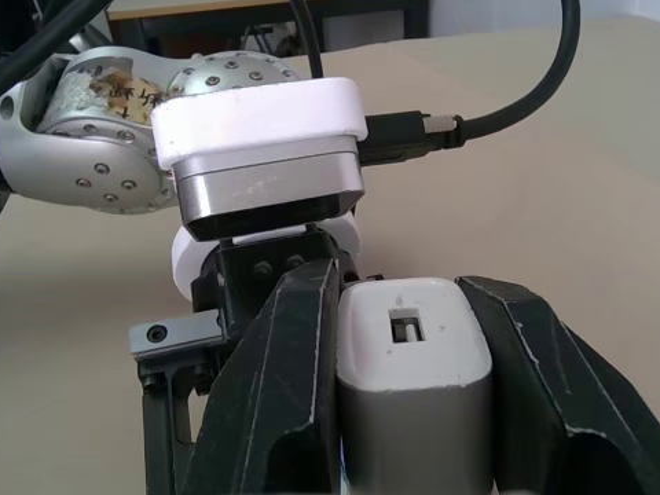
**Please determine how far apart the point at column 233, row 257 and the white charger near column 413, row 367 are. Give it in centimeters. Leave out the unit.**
10.1

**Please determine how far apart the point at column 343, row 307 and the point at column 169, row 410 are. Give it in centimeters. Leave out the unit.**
8.3

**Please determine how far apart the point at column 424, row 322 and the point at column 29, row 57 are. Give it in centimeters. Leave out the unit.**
11.8

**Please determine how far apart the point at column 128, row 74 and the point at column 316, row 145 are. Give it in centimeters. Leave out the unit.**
12.7

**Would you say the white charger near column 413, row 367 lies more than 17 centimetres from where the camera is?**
No

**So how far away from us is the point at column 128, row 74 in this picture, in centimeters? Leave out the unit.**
22.3

